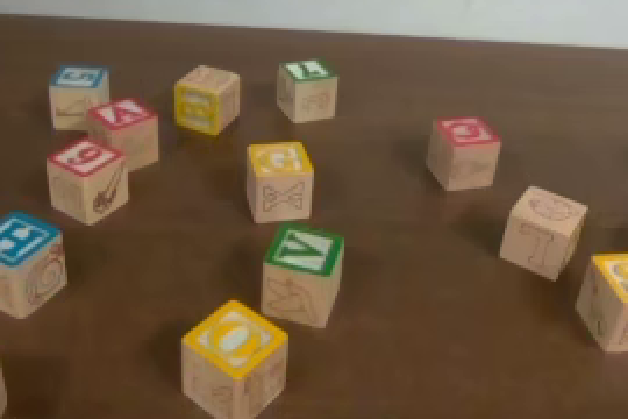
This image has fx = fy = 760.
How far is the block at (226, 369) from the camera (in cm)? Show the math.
Real size ~ 4.3 cm
Edge pixels: (194, 402), (272, 324)
Size in pixels = sqrt((272 - 194)**2 + (402 - 324)**2) = 110 px
Distance = focal length * real size / size in pixels = 760 * 4.3 / 110 = 29.7 cm
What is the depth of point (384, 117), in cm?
51.3
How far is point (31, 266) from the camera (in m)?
0.326
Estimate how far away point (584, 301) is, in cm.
35.4
